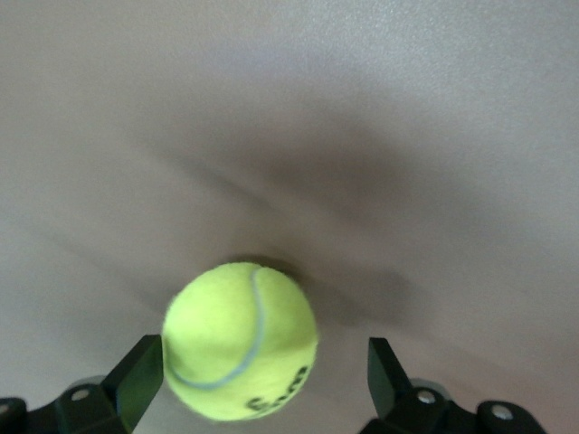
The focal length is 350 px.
Operator: Which of the two, the point at (270, 420) or the point at (96, 74), is further from the camera? Return JSON.
Robot: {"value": "point at (270, 420)"}
Operator: How far is the point at (536, 404) from where the picture was taken in inches? Return JSON.
Robot: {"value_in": 7.2}
Operator: What distance separates the point at (382, 412) from the camera in inches? Return JSON.
Robot: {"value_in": 4.9}
Operator: Can you tell me which is farther away, the point at (310, 263) or the point at (532, 63)? Return JSON.
Robot: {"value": "point at (310, 263)"}
